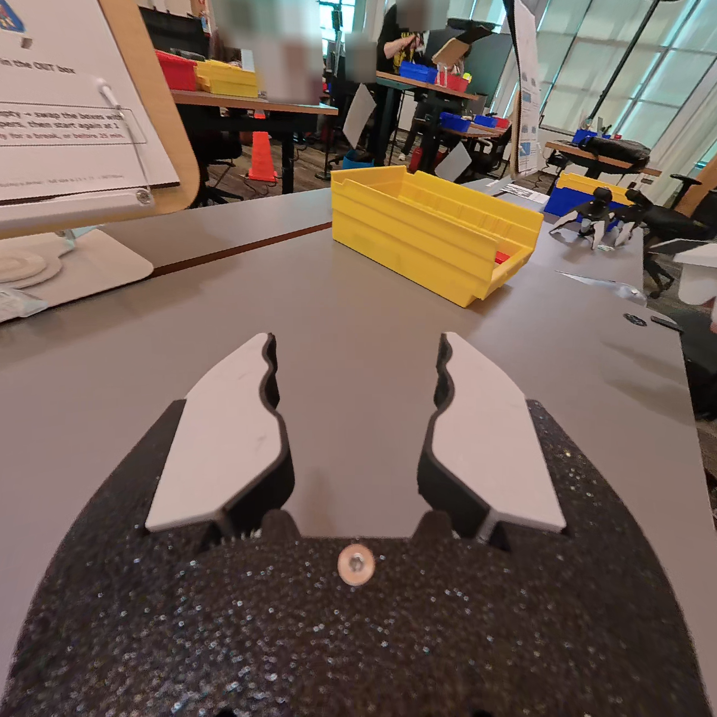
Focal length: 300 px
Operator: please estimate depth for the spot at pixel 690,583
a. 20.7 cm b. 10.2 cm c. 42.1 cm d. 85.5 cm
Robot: a. 20.7 cm
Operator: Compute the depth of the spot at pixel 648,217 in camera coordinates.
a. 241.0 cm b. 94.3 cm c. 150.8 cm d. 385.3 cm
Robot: a. 241.0 cm
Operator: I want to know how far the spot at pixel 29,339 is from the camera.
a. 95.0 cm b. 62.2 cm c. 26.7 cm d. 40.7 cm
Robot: c. 26.7 cm
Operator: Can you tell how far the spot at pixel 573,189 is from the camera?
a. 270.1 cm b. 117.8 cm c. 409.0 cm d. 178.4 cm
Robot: b. 117.8 cm
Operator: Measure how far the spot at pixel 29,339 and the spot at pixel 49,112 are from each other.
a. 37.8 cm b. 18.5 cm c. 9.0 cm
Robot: b. 18.5 cm
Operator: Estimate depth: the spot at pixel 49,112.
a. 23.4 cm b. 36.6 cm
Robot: a. 23.4 cm
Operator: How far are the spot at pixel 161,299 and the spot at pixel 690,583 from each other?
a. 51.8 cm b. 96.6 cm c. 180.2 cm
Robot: a. 51.8 cm
